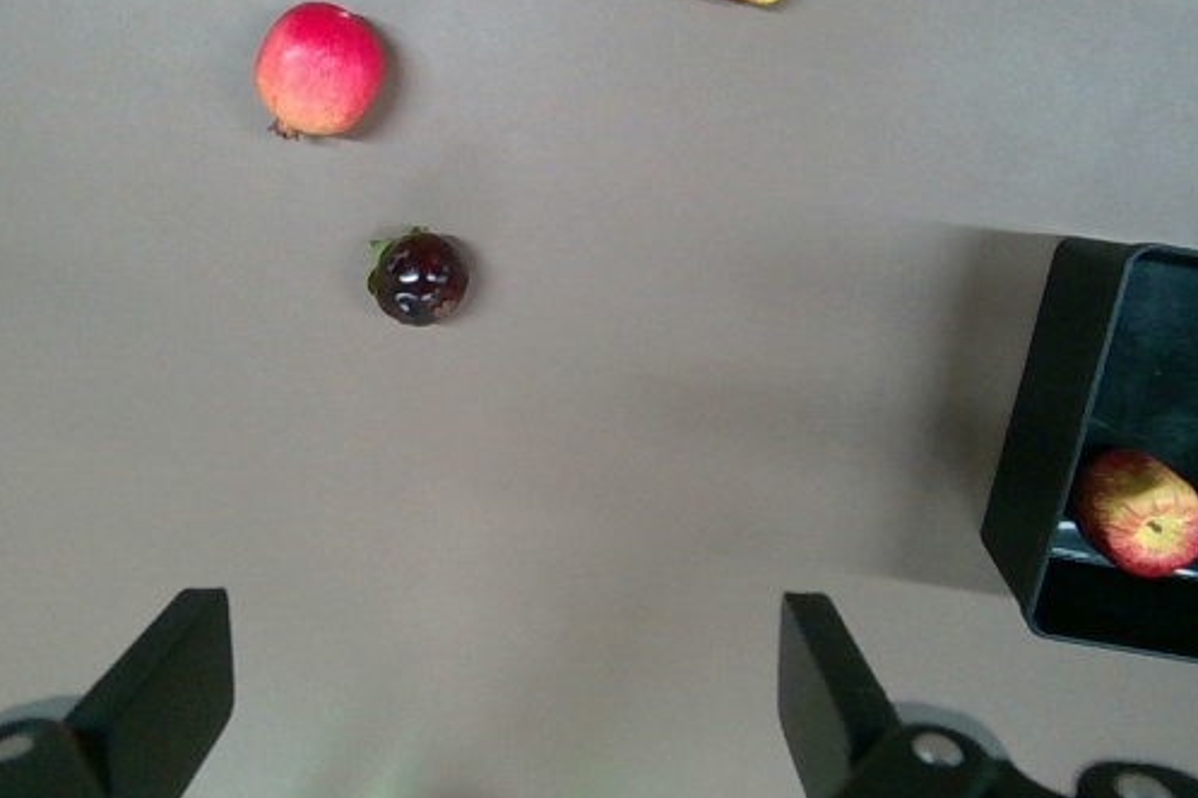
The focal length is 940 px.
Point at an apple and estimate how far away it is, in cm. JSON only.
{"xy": [1143, 513], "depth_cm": 57.7}
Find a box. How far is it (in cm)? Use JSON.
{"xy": [1038, 424], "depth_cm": 59.1}
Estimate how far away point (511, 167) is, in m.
0.62
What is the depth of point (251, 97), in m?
0.62
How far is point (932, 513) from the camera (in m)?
0.65
